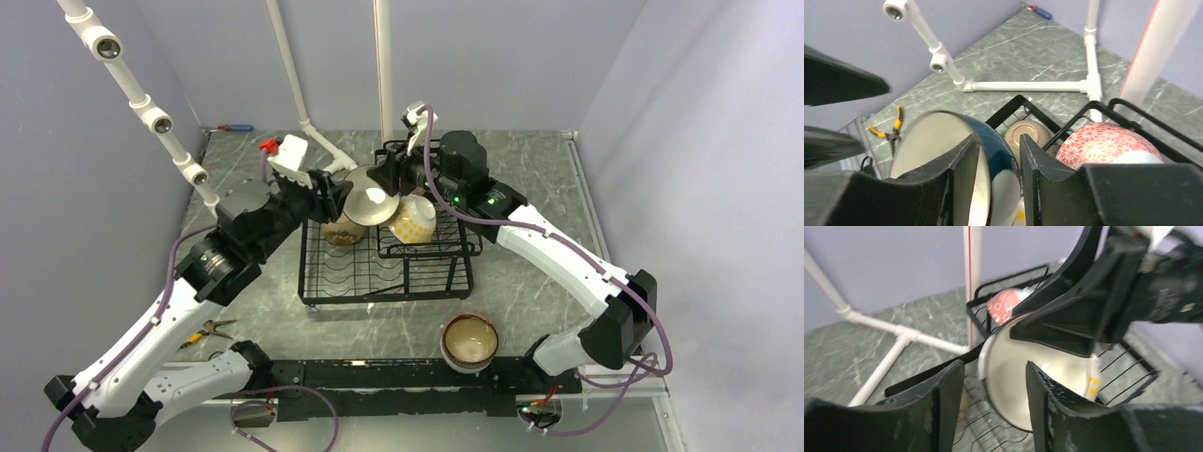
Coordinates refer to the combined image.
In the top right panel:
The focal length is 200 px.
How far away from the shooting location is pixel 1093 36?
58.3cm

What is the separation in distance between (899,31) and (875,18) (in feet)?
0.214

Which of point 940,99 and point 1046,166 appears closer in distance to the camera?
point 1046,166

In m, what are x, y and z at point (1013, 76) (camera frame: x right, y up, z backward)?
(0.021, 0.106, -0.613)

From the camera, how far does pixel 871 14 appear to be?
0.511 m

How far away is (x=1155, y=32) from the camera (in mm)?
147

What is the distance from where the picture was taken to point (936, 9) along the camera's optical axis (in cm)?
60.1

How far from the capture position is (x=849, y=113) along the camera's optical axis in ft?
2.077

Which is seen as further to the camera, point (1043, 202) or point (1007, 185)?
point (1007, 185)

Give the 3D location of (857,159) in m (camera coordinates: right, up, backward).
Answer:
(-0.427, -0.136, -0.576)

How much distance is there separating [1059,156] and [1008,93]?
40.1cm

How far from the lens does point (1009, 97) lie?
1.900 feet

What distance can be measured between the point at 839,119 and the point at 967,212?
28.30 inches

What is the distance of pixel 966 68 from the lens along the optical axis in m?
0.675

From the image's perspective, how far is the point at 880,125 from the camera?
630 millimetres

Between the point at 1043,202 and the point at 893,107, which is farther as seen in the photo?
the point at 893,107

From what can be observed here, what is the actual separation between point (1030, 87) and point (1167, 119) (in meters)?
0.324
